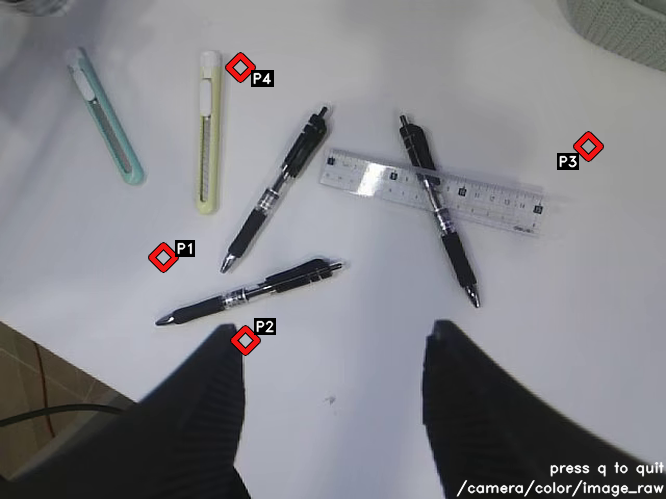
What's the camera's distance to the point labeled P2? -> Approximately 38.4 cm
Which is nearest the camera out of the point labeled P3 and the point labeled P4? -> The point labeled P3
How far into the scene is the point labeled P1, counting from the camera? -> Approximately 40.3 cm
